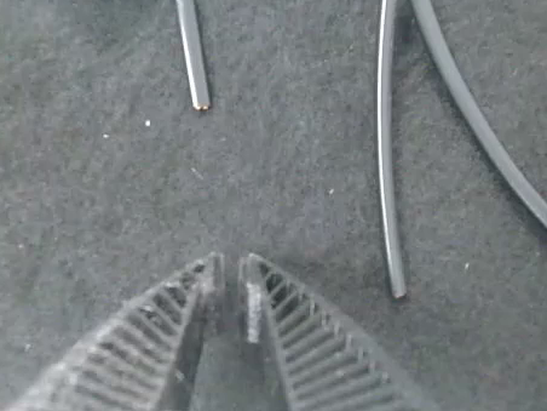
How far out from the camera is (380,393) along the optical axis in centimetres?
9.0

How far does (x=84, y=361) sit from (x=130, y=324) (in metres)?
0.012

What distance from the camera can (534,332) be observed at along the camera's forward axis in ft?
0.479

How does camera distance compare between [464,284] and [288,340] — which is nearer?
[288,340]

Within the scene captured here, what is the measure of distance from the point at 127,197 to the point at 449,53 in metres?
0.092

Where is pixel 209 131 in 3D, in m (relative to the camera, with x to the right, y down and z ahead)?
(-0.017, -0.019, 0.143)

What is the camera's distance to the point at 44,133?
0.457ft

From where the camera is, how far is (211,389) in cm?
13.7

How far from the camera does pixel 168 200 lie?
14.1 centimetres

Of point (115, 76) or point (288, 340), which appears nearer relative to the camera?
point (288, 340)

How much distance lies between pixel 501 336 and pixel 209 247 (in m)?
0.077

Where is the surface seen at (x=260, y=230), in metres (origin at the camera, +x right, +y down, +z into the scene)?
(-0.003, 0.007, 0.142)

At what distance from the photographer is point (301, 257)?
14.3 centimetres

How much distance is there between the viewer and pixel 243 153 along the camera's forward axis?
0.470ft

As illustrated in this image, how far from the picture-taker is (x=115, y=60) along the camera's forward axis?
0.142 metres

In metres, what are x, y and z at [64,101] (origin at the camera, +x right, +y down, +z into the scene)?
(-0.054, -0.027, 0.140)

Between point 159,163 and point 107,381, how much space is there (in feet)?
0.206

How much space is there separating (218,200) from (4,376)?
0.066m

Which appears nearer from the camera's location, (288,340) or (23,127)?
(288,340)

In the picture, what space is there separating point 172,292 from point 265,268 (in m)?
0.022

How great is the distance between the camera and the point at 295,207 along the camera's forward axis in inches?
5.65
